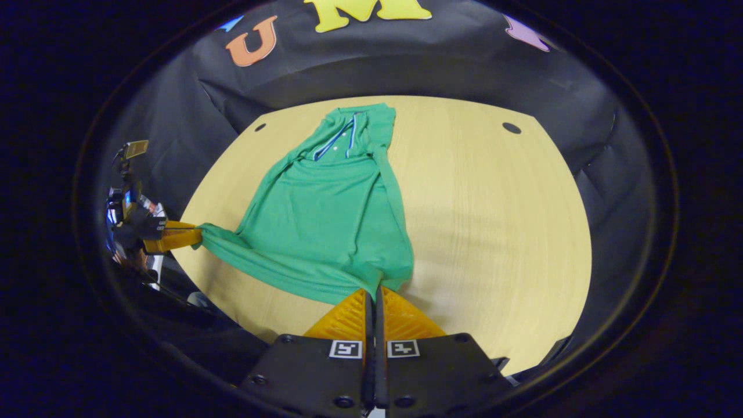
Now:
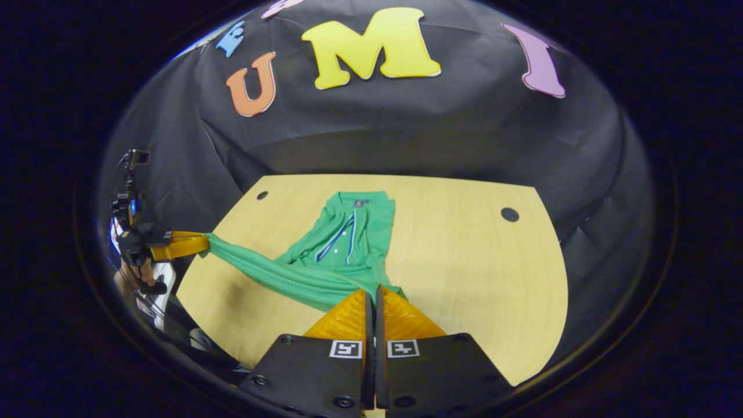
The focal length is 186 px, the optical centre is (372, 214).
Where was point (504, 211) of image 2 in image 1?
[508, 127]
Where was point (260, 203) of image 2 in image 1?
[258, 134]
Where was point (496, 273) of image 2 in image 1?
[506, 170]
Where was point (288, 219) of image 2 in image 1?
[285, 137]
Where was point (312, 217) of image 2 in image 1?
[310, 129]
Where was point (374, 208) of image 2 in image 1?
[374, 114]
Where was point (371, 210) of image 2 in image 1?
[371, 116]
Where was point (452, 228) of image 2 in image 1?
[454, 131]
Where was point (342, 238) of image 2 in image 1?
[341, 138]
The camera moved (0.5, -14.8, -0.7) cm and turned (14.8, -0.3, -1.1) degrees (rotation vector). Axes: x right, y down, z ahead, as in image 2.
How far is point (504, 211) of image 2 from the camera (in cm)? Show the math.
In image 1: (508, 127)
Lens distortion: too large to triangulate
Depth by eye ≈ 39.9 cm
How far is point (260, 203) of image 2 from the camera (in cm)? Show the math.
In image 1: (258, 134)
Lens distortion: too large to triangulate
Depth by eye ≈ 60.8 cm
